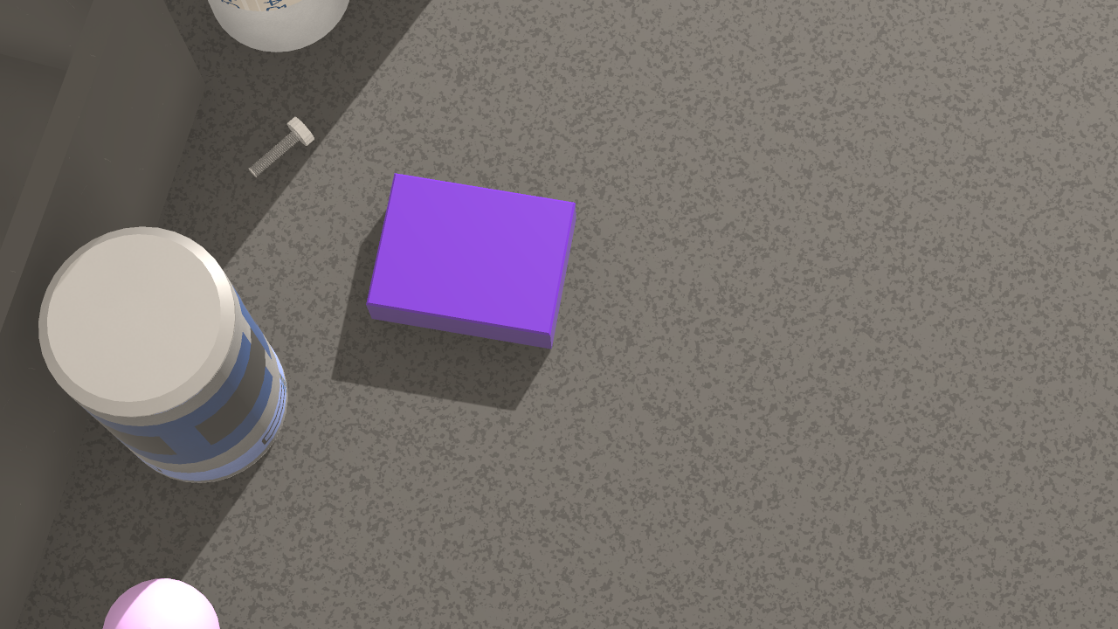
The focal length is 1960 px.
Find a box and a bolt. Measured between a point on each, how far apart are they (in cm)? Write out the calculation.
Box: at (472, 260), depth ≈ 76.1 cm
Bolt: at (284, 145), depth ≈ 79.1 cm
Gap in the image plane ≈ 9.0 cm
Depth gap = 79.1 − 76.1 = 3.0 cm
Straight-line distance = √(gap in the image plane² + depth gap²) = √(9.0² + 3.0²) = 9.5 cm
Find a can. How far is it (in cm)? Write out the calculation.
Pixel: (163, 354)
Edge pixels: (100, 422), (233, 288)
Size in the image = √((233 − 100)² + (422 − 288)²) = 189 px
Physical size ≈ 6.3 cm
Distance from the camera = focal length × physical size / size in the image = 1960 × 6.3 / 189 = 65.3 cm
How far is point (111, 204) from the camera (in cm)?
73.1
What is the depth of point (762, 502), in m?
0.754
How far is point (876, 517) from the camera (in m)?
0.752
